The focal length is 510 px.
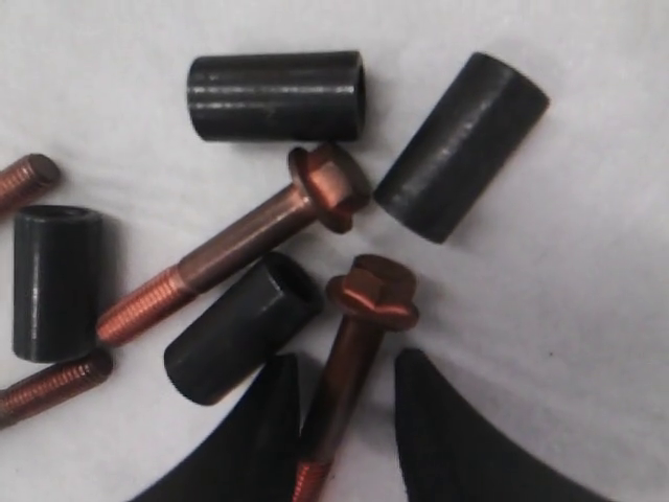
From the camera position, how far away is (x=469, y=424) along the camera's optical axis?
0.281 ft

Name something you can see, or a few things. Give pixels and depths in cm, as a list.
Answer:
- copper bolt (361, 314): 10.3 cm

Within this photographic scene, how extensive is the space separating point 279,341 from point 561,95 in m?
0.076

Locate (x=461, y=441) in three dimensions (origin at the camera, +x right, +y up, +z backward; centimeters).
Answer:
(1.9, -3.3, -8.1)

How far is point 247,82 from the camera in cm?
9.6

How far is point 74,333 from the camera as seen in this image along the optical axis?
0.117 metres

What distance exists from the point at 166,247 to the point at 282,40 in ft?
0.177

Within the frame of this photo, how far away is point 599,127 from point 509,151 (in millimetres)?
22

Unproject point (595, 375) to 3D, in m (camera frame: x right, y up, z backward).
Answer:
(0.054, -0.031, -0.111)

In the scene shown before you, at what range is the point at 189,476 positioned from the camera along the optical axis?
0.241 feet

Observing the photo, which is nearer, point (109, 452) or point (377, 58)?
point (377, 58)

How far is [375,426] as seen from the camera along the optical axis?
12.1 centimetres

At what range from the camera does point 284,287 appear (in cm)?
10.4

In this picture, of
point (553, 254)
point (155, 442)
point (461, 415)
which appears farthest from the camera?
point (155, 442)

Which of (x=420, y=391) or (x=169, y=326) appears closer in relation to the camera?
(x=420, y=391)

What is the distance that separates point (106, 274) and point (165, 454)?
0.156 feet

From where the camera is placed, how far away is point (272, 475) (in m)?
0.083

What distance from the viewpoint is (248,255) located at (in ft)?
0.353
